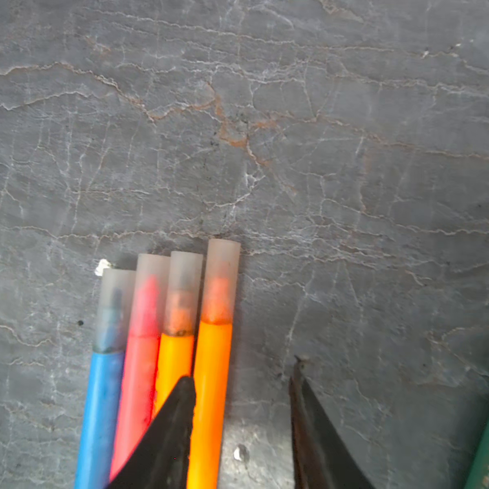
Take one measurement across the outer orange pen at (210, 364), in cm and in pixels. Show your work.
Real size ~ 1.5 cm
Edges: (194, 363), (229, 366)
Size in pixels = sqrt((229 - 194)**2 + (366 - 363)**2) = 35 px
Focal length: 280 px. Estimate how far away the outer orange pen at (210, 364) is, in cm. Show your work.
Distance from the camera = focal length * real size / size in pixels = 280 * 1.5 / 35 = 12.0 cm
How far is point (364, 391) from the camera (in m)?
0.12
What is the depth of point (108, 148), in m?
0.15
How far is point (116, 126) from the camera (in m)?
0.15
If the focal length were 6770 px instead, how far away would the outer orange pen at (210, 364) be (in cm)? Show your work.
Distance from the camera = focal length * real size / size in pixels = 6770 * 1.5 / 35 = 290.1 cm
